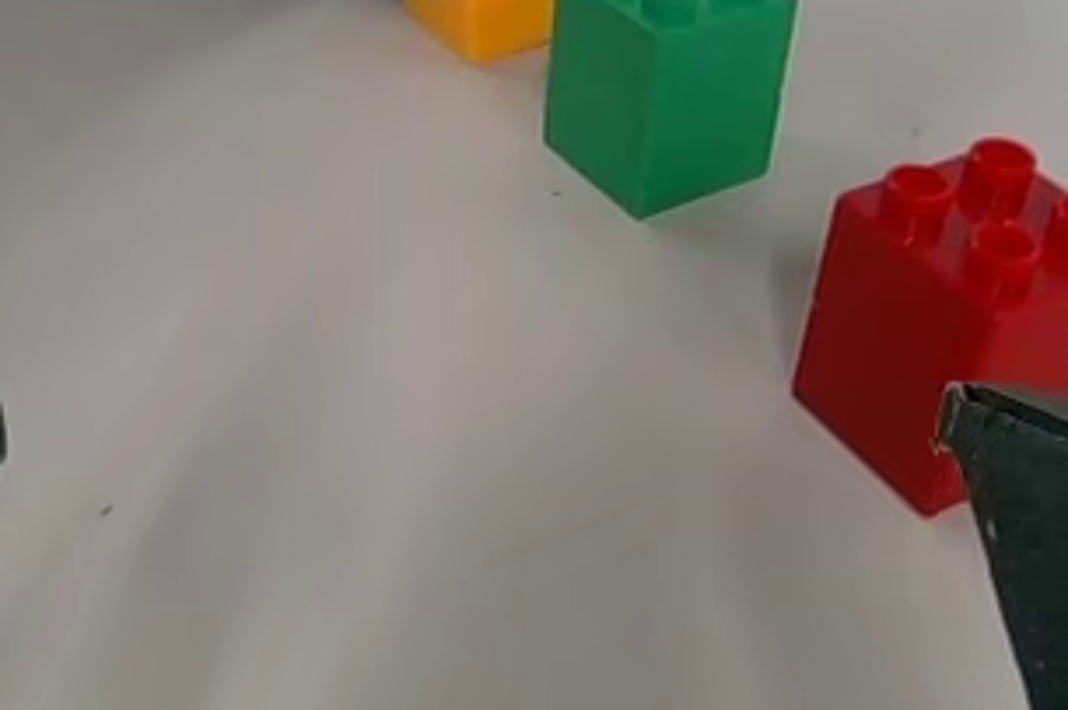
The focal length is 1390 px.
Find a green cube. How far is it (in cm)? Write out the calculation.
Position in the image: (670, 43)
Edge pixels: (550, 57), (783, 83)
Apparent size = sqrt((783 - 550)^2 + (83 - 57)^2) = 234 px
Actual size ≈ 4.2 cm
Depth = focal length * actual size / apparent size = 1390 * 4.2 / 234 = 24.9 cm
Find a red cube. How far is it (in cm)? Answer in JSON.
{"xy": [975, 271], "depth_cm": 17.4}
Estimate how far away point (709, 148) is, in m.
0.251
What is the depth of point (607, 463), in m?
0.206
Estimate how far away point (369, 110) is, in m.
0.287
